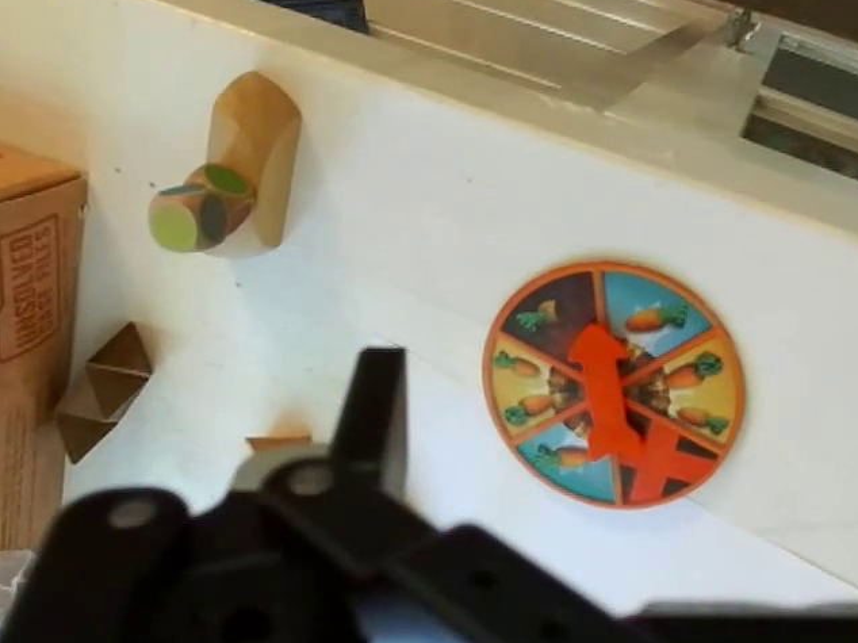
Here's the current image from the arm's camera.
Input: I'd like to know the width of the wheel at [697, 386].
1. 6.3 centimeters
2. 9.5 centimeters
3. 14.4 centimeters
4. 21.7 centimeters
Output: 2.
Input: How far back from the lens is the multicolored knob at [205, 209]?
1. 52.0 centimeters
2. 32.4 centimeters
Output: 2.
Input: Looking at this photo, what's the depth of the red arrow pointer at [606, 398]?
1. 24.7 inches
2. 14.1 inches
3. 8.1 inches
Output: 2.
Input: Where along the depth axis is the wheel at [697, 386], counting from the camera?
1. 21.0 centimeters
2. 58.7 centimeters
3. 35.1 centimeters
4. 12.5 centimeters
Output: 3.
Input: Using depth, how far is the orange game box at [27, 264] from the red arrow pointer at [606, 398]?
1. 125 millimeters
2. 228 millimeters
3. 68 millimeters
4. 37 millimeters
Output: 2.
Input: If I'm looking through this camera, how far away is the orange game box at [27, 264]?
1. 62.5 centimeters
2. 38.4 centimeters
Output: 2.
